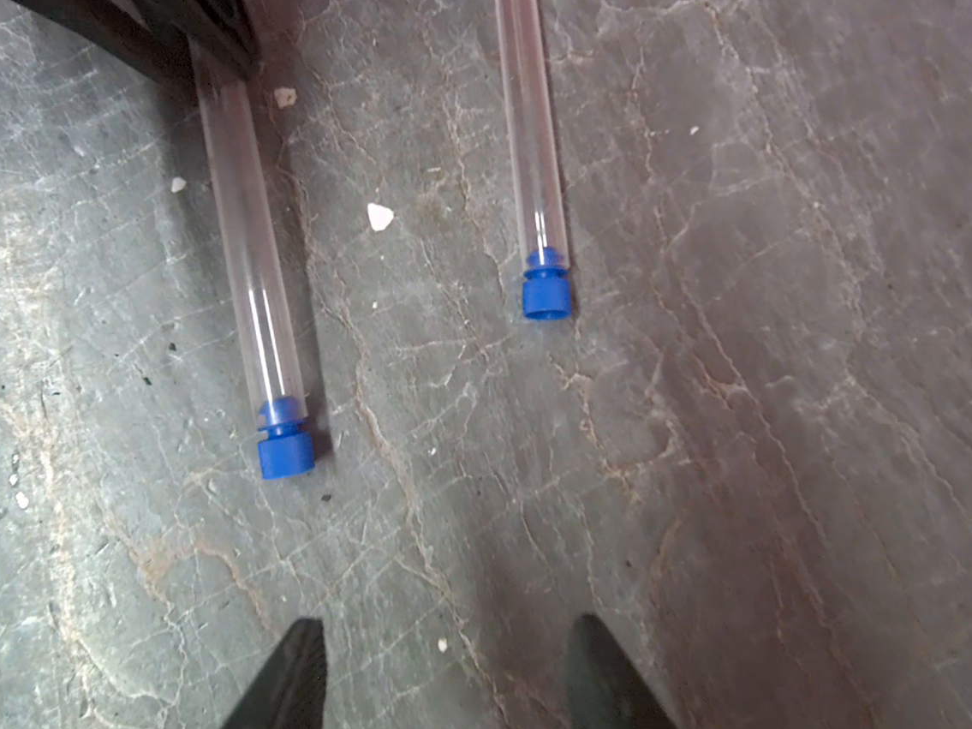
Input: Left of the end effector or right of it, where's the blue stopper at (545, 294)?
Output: right
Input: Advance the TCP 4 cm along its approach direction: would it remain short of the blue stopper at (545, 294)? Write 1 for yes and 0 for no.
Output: 1
